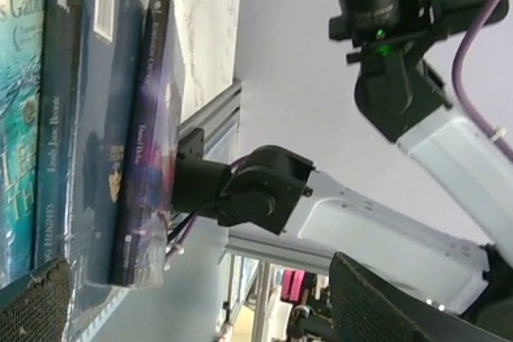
Which image direction, right or left, takes a centred tool away from the dark blue book seen at column 137, row 265?
Answer: right
Should the camera pan left to bring the dark blue book seen at column 137, row 265 to the centre of the shot?
Answer: yes
